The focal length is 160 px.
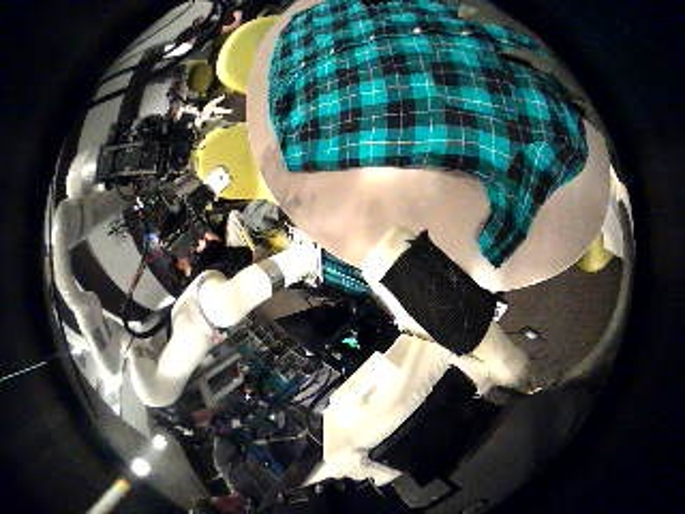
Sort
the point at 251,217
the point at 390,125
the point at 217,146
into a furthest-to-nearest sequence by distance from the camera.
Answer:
the point at 251,217 > the point at 217,146 > the point at 390,125

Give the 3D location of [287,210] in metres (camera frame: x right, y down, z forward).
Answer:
(-0.125, -0.107, 0.396)

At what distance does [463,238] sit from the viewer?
0.19 metres

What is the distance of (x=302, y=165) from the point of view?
28.8 centimetres

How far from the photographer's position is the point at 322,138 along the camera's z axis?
25.4 cm

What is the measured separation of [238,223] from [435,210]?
1.65 m

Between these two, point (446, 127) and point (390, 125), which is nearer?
point (446, 127)

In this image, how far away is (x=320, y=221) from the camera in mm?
342

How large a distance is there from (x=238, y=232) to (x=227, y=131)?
3.227 ft

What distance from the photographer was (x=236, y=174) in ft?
2.71

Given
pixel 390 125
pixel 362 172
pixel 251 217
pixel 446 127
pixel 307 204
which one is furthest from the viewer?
pixel 251 217

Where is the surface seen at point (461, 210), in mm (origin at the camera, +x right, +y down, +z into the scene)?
(168, -57, 181)

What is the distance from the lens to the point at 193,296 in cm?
28.5

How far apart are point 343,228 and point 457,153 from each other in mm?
225

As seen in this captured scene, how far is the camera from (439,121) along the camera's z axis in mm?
144

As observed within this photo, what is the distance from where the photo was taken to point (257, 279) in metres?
0.35

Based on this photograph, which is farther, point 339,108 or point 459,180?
point 339,108

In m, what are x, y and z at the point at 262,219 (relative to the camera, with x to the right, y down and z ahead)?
(-0.679, -0.303, 1.374)

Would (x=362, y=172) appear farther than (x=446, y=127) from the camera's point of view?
Yes

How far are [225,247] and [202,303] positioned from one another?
1.32 metres

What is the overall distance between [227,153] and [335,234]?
910 mm

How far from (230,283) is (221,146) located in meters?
0.85

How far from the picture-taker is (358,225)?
29.1 centimetres
